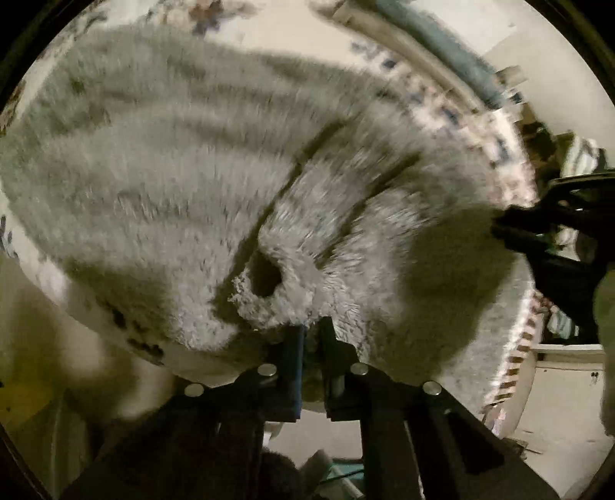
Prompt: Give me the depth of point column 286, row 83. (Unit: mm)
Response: 158 millimeters

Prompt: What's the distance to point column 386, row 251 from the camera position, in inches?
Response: 6.4 inches

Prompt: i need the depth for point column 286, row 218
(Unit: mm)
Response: 147 millimeters

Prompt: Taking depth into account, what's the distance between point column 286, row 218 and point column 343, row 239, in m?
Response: 0.040 meters

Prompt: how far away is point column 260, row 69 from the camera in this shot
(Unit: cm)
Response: 15.0 centimeters

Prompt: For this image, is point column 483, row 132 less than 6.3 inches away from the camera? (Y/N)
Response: N

